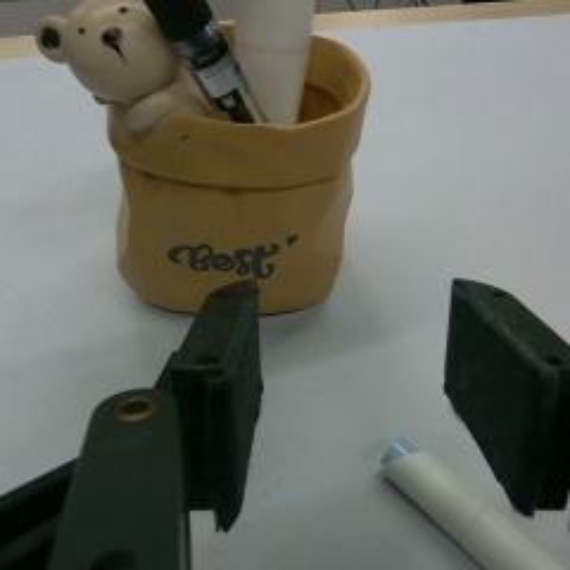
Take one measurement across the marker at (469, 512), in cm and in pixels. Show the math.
True size ≈ 1.2 cm
Opposite edges: (452, 532), (482, 499)
Size in the image = sqrt((482 - 452)^2 + (532 - 499)^2) = 45 px
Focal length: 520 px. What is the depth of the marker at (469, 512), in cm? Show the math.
Depth = focal length * true size / size in the image = 520 * 1.2 / 45 = 13.9 cm
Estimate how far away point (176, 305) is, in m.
0.18
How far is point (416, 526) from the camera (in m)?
0.14
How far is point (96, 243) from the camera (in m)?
0.21
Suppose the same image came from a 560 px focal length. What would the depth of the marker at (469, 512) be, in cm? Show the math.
Depth = focal length * true size / size in the image = 560 * 1.2 / 45 = 14.9 cm
